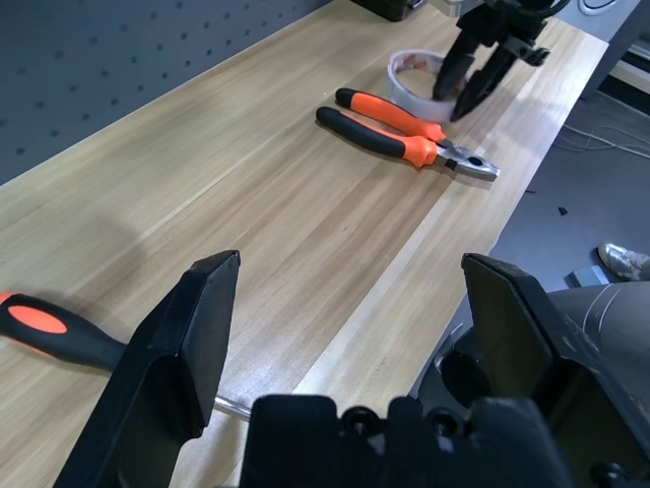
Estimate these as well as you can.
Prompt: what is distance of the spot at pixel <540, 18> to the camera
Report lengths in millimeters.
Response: 291 millimeters

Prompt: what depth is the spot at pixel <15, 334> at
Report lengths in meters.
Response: 0.200 meters

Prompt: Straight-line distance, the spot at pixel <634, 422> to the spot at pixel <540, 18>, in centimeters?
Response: 31.7 centimeters

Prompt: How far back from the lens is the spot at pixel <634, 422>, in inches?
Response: 2.6 inches

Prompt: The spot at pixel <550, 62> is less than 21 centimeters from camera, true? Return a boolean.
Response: false

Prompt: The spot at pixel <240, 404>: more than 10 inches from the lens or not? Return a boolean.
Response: false

